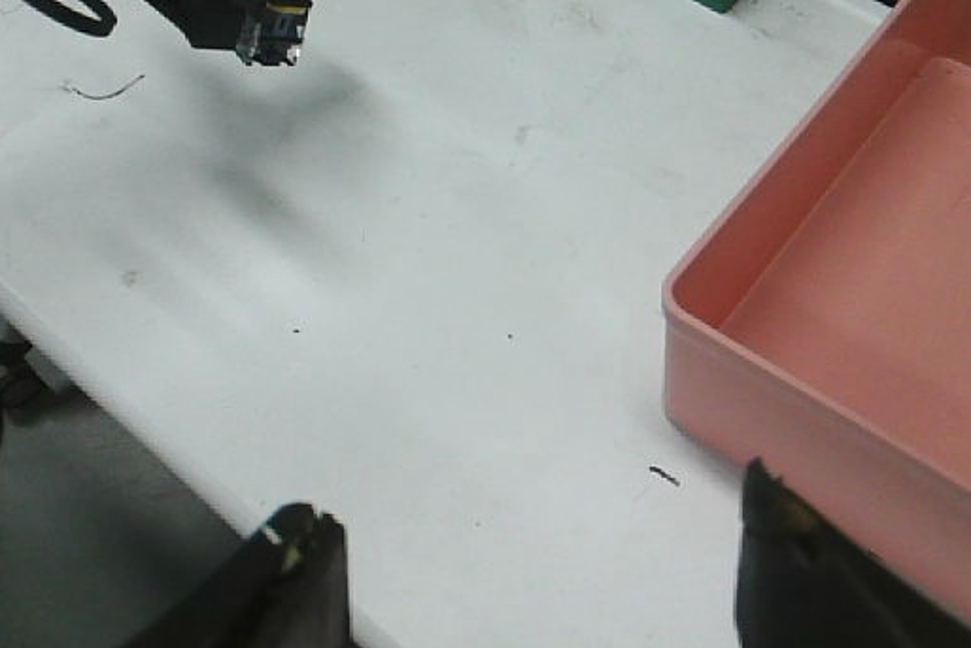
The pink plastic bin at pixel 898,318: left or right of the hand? Right!
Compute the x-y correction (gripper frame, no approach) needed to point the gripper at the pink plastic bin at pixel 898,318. The gripper should go 180 mm right and 93 mm down.
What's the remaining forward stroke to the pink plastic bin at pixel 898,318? Around 330 mm forward.
